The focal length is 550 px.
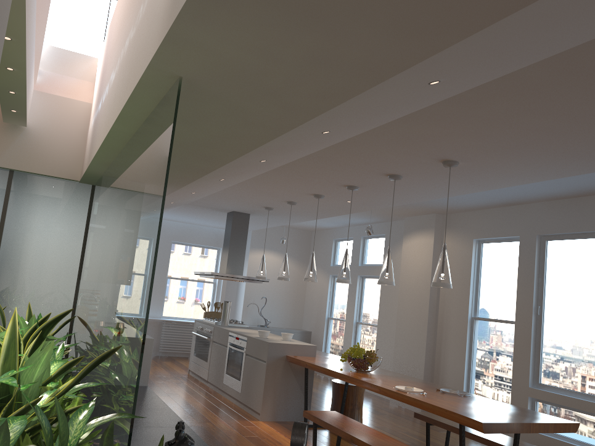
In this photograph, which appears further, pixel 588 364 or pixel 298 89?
pixel 588 364

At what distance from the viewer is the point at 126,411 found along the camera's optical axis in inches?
93.0

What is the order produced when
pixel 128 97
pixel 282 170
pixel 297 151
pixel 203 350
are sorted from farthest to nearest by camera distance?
pixel 203 350 > pixel 282 170 > pixel 297 151 > pixel 128 97

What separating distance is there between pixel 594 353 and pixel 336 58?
15.6ft

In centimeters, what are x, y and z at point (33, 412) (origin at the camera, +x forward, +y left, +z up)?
(230, 112, -80)

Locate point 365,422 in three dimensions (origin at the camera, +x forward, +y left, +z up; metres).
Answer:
(6.32, -0.78, -2.31)

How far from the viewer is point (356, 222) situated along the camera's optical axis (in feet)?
30.4

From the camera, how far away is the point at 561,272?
593 centimetres

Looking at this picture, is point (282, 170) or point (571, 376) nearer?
point (282, 170)

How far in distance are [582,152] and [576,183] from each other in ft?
5.56

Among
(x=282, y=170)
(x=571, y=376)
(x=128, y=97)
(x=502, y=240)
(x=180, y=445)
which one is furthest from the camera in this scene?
(x=502, y=240)

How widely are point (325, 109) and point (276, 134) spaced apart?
1.85 ft

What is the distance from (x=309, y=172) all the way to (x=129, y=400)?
321 cm

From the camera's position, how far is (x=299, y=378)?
605 centimetres

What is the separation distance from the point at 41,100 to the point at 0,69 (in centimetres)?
163

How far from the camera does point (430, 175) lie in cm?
481

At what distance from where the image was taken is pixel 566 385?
5.67m

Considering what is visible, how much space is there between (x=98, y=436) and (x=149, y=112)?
5.61 feet

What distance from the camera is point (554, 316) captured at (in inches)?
233

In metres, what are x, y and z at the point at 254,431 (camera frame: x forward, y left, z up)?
(5.35, 0.42, -2.05)

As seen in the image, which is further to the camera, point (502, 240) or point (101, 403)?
point (502, 240)

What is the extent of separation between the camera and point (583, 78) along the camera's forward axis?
8.66ft

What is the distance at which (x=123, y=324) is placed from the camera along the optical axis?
2786 mm
